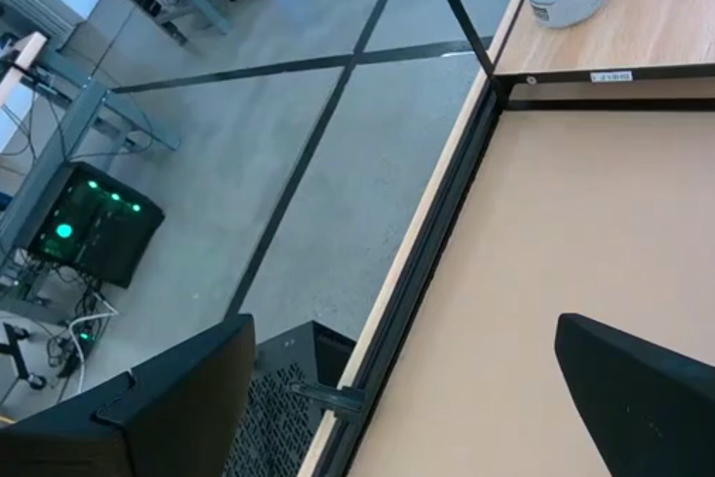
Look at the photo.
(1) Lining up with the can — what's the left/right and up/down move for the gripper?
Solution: Right: 14.6 cm; up: 11.3 cm
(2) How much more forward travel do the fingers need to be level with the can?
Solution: 32.8 cm
